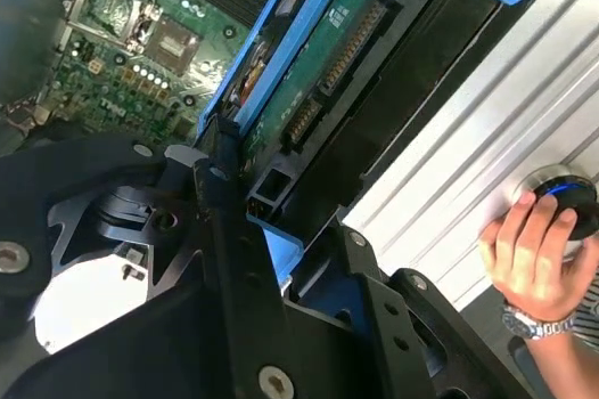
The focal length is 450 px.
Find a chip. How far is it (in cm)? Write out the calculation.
Pixel: (173, 45)
Endpoints: (152, 34), (192, 57)
Size in the image = sqrt((192 - 152)^2 + (57 - 34)^2) = 46 px
Actual size ≈ 4.1 cm
Distance = focal length * actual size / size in the image = 450 * 4.1 / 46 = 40.1 cm
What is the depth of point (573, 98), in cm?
42.0
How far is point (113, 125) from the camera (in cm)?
45.5
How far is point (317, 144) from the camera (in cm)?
12.1
